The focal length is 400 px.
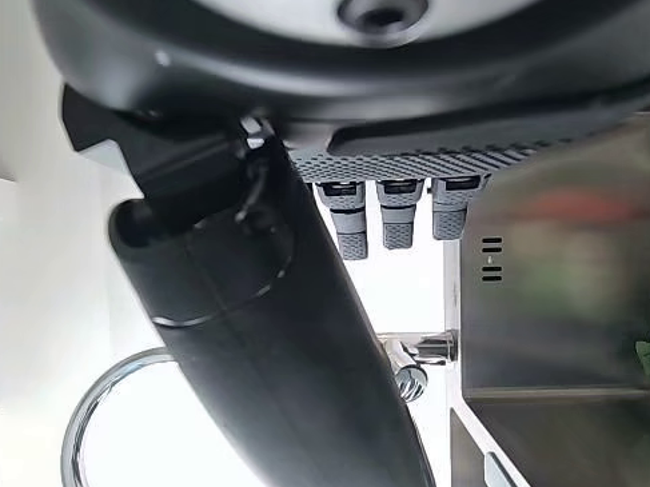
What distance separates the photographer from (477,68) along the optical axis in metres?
0.050

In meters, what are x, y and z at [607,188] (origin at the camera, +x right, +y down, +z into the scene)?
(0.271, -0.052, 0.381)

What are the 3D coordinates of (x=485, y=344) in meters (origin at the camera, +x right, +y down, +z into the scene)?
(0.164, 0.104, 0.397)

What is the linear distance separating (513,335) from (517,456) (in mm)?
135

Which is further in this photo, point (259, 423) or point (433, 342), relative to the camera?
point (433, 342)

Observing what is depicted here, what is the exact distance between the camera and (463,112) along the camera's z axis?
5.6cm

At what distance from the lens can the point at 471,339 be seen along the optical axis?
0.400m

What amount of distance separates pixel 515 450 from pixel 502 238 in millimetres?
196

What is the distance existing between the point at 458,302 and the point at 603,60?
37.8 cm

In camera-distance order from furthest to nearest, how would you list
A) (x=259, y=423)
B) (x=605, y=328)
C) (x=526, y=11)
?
(x=605, y=328) → (x=259, y=423) → (x=526, y=11)

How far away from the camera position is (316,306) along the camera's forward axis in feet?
0.203

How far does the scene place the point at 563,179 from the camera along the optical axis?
0.387m

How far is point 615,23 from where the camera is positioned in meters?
0.047

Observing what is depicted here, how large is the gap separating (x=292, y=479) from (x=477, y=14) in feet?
0.254

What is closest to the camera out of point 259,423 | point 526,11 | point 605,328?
point 526,11

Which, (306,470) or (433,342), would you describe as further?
(433,342)

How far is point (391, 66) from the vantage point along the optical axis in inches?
1.98

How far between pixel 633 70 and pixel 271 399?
0.069 meters

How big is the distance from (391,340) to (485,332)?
96 mm

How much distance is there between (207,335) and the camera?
0.199 feet

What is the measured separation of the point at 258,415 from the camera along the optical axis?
6.6cm

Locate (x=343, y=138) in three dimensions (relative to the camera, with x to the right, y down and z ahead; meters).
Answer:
(0.003, -0.016, 0.062)

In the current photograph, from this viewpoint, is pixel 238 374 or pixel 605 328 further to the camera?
pixel 605 328
